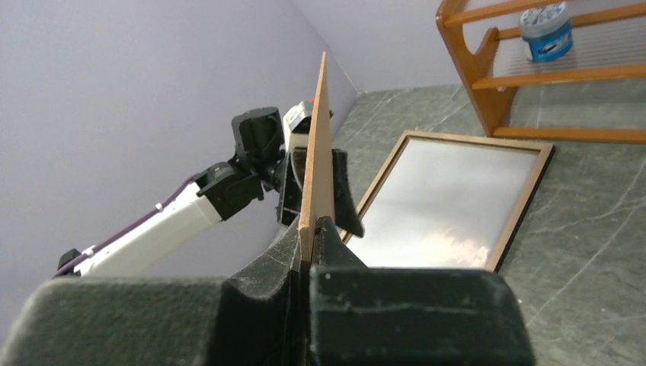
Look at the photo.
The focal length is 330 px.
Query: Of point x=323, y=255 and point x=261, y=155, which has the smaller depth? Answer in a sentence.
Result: That would be point x=323, y=255.
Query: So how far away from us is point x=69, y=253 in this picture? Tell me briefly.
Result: About 441 mm from the camera.
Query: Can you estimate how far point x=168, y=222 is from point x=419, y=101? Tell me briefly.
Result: Best guess: 706 mm.
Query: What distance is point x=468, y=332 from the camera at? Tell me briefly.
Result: About 30 mm from the camera.
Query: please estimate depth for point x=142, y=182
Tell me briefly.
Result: Estimated at 713 mm.
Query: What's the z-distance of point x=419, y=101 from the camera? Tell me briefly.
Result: 897 mm from the camera.
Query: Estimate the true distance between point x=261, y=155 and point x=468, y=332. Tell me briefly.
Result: Estimated: 459 mm.
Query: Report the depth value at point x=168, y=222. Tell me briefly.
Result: Close to 431 mm.
